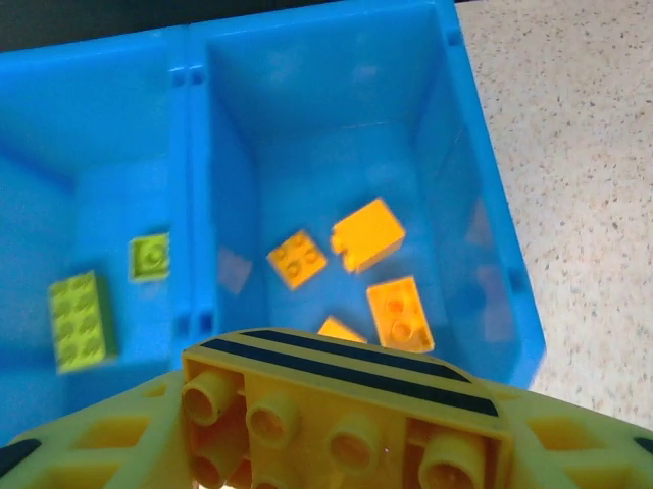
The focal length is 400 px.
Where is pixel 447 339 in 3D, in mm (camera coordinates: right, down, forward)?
(82, 63, 275)

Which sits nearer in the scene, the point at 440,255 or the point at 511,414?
the point at 511,414

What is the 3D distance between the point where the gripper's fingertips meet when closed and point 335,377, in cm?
2.2

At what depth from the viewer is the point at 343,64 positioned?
25.6 centimetres

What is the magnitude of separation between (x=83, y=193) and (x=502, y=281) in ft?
1.051

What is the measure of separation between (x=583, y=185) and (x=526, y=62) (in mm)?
119

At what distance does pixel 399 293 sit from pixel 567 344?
12.5 cm

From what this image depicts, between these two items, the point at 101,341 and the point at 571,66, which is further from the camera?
the point at 571,66

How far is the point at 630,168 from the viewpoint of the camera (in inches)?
12.08

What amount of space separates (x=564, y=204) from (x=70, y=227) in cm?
38.5

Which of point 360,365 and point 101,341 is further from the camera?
point 101,341

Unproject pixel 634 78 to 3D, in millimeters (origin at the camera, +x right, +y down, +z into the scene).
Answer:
(254, -141, 328)

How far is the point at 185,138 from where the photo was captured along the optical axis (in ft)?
0.687

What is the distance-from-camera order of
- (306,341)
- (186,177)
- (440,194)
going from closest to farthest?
(306,341) < (186,177) < (440,194)

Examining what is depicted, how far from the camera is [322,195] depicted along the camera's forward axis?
312mm

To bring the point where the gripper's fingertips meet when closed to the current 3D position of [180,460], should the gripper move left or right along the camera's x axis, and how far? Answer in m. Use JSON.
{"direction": "left", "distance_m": 0.027}

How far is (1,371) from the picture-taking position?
0.238m

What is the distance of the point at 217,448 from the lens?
82mm

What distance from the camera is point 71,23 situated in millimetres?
345

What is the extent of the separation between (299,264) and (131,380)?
0.478 feet

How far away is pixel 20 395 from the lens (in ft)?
0.814

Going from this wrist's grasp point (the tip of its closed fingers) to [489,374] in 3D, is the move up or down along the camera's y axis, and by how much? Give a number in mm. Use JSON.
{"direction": "down", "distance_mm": 34}

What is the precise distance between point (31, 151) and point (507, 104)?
369 millimetres

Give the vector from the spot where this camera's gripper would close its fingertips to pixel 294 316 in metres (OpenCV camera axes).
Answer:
(-0.026, 0.014, 0.195)

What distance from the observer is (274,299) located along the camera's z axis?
29.2 cm

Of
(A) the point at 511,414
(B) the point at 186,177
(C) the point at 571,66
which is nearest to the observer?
(A) the point at 511,414

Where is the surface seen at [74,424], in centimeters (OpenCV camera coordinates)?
(-4.3, 3.0, 6.8)
